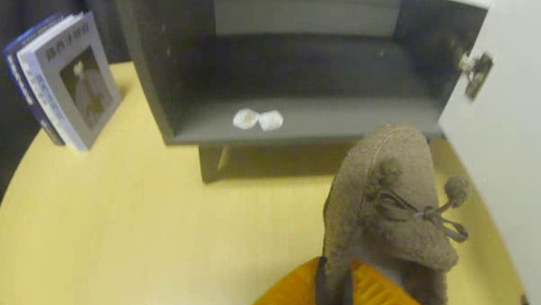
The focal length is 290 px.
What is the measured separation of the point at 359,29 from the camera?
566 mm

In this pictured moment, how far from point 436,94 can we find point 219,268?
1.365ft

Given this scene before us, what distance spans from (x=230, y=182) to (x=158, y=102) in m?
0.205

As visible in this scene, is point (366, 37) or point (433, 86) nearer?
point (433, 86)

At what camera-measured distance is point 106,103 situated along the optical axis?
1.832ft

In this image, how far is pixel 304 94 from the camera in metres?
0.395

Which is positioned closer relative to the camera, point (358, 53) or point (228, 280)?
point (228, 280)

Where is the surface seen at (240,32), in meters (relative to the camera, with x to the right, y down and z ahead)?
(-0.075, -0.285, 0.573)

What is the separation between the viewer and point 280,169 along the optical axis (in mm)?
455

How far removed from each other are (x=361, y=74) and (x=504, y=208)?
1.035 ft

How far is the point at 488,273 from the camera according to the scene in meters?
0.292

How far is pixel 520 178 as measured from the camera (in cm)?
19.6

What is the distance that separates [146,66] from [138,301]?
1.059 feet

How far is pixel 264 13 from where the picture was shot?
0.538m

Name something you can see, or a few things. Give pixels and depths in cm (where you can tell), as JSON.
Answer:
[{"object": "brown fuzzy shoe", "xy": [389, 210]}, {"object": "shoe cabinet", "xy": [313, 76], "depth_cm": 43.2}, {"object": "metal hinge", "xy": [476, 72], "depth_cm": 24.9}, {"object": "yellow floor", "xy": [133, 239], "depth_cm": 38.1}, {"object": "small white packet", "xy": [265, 119], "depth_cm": 35.7}]

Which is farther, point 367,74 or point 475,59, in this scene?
point 367,74

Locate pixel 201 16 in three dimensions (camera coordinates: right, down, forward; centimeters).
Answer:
(-12.0, -24.0, 41.1)

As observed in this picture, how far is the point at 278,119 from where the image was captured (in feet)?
1.172
